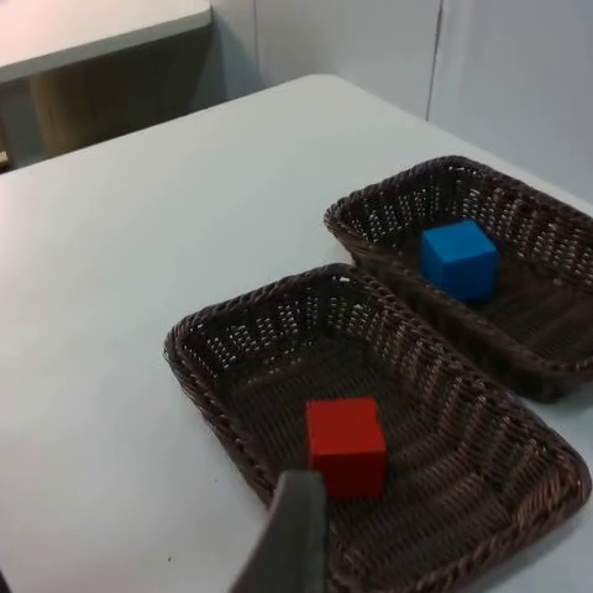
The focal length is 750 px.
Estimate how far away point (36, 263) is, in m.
0.772
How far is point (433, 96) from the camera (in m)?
0.966
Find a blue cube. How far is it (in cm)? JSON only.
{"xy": [458, 260], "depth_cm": 65.0}
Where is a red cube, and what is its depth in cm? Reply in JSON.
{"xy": [347, 446], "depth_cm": 50.3}
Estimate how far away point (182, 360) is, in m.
0.570
